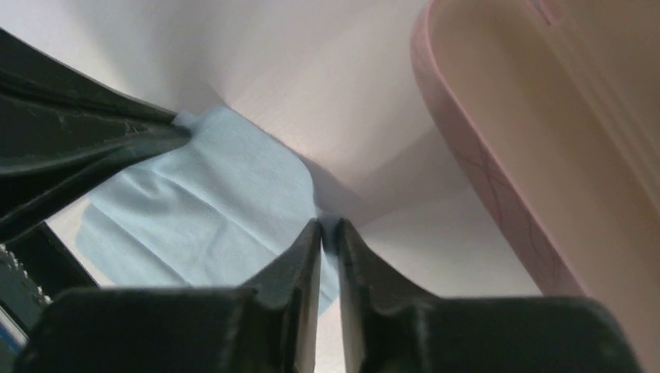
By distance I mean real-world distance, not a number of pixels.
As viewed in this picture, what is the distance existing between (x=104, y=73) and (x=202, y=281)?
0.116 meters

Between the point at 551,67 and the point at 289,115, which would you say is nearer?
the point at 551,67

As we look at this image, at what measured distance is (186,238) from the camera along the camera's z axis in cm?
17.5

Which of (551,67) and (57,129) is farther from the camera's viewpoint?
(551,67)

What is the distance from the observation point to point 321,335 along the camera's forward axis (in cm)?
17.0

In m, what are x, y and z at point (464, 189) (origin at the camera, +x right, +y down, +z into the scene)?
(0.052, 0.001, 0.133)

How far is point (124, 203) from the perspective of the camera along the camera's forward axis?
7.06 inches

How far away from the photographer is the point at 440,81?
0.260 feet

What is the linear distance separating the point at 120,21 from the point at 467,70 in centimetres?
15.3

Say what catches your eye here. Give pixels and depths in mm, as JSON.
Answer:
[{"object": "open pink case", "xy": [544, 140], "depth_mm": 121}, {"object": "cloth", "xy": [210, 202], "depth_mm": 165}]

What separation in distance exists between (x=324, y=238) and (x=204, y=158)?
0.068 m

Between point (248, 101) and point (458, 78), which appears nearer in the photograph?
point (458, 78)

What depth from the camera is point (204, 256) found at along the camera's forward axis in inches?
6.90

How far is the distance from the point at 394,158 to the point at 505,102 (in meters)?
0.046

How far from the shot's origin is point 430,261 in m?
0.145

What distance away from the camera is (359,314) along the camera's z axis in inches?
2.64

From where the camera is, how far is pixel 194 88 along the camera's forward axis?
0.495 feet

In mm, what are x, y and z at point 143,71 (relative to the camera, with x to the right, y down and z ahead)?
(-89, -54, 155)
